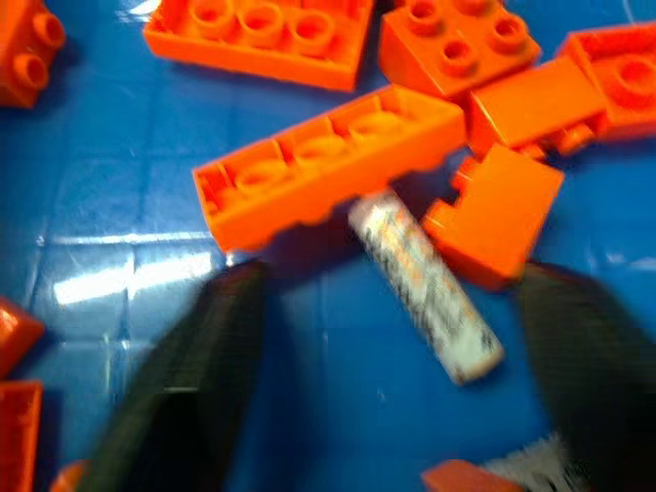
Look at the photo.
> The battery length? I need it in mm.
I'd guess 48 millimeters.
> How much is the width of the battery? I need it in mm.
Maybe 13 millimeters.
